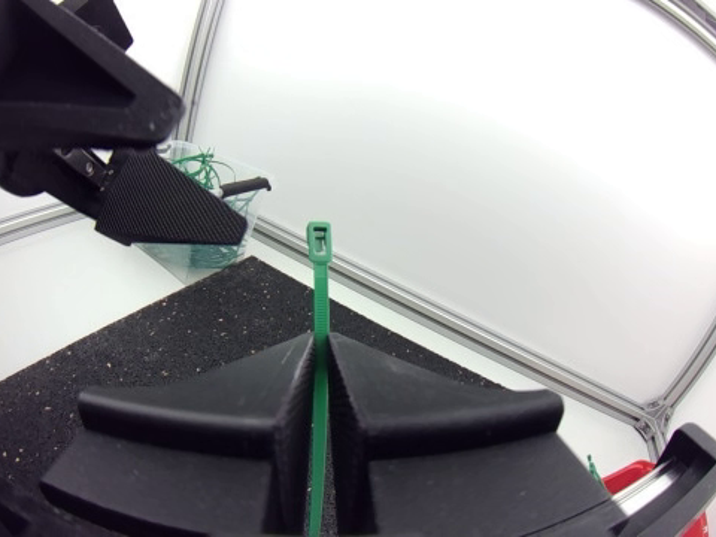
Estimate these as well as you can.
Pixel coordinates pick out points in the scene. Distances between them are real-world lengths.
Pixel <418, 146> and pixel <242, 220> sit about 0.510 meters from each other.
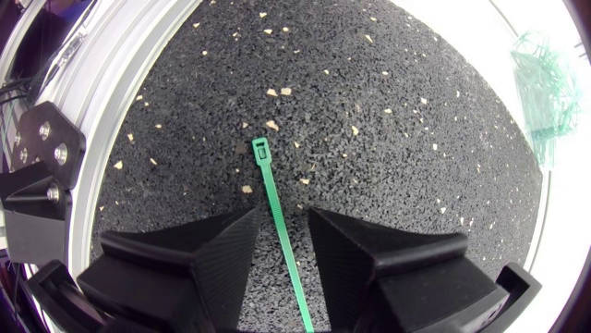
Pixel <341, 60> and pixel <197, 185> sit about 0.122 meters from each other.
